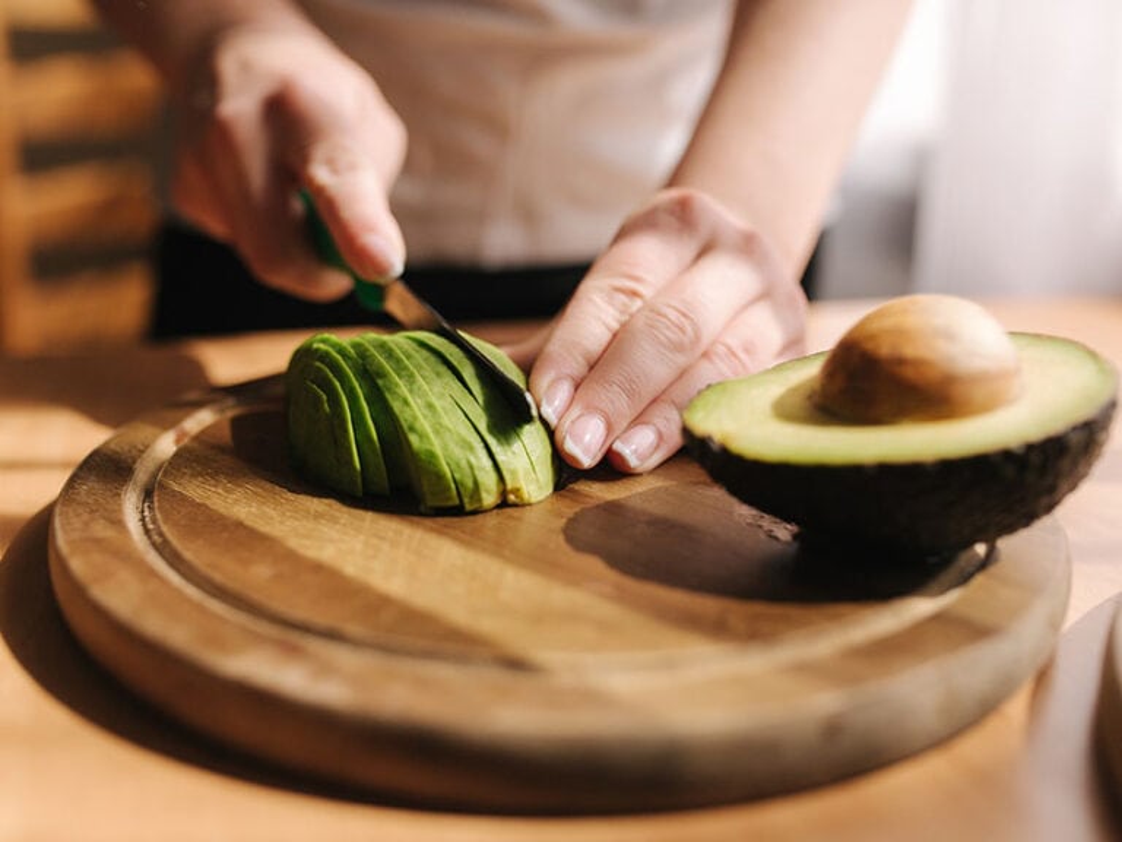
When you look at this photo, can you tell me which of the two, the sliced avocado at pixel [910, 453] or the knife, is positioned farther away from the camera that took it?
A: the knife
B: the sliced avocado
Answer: A: the knife
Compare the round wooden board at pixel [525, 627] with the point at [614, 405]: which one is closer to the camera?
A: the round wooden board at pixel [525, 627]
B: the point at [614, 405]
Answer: A: the round wooden board at pixel [525, 627]
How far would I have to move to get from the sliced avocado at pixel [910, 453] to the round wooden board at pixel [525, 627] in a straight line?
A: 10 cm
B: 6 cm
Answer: A: 10 cm
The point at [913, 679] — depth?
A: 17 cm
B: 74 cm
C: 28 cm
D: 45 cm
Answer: D: 45 cm
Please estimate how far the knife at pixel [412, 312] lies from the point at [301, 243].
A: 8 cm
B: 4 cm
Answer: A: 8 cm
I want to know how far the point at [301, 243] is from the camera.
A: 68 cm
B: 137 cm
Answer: A: 68 cm
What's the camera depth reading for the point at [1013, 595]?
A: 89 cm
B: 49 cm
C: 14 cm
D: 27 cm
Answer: B: 49 cm
